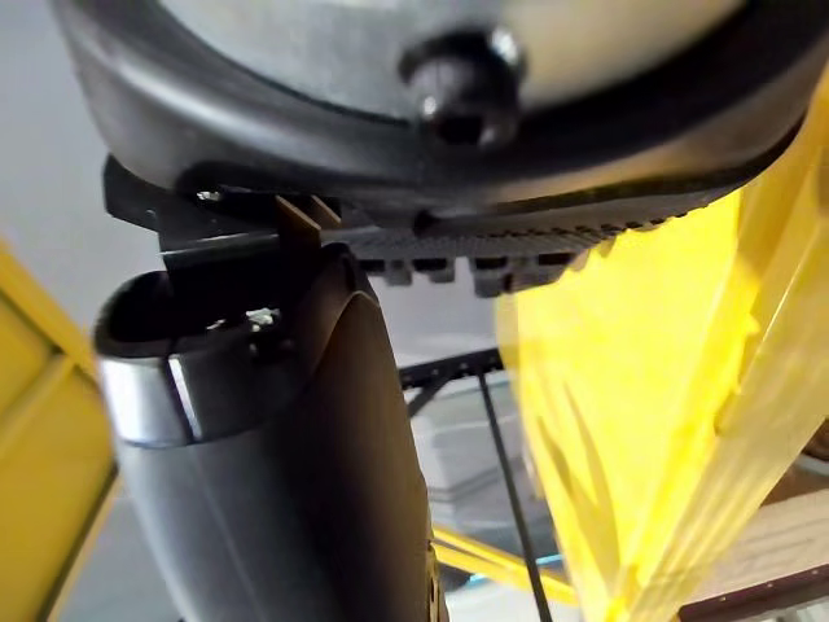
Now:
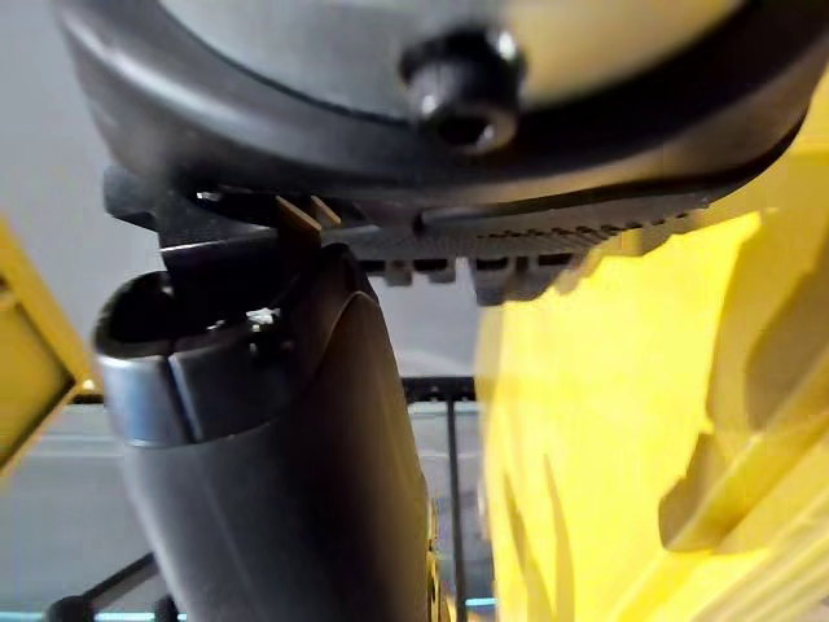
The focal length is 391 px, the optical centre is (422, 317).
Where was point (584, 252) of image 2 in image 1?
on the gripper
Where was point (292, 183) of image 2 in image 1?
on the gripper
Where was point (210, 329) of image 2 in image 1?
on the gripper
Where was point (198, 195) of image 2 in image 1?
on the gripper
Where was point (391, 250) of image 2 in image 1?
on the gripper
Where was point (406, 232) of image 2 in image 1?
on the gripper
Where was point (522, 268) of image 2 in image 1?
on the gripper
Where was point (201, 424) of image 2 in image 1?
on the gripper
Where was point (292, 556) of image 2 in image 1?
on the gripper
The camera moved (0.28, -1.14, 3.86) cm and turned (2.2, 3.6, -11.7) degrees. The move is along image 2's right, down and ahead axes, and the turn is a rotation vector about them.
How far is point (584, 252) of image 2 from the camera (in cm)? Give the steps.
Match in image 1: it moves with the camera, so can't triangulate
Depth: about 8.5 cm
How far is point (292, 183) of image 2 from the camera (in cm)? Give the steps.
Match in image 1: it moves with the camera, so can't triangulate
Depth: about 6.0 cm
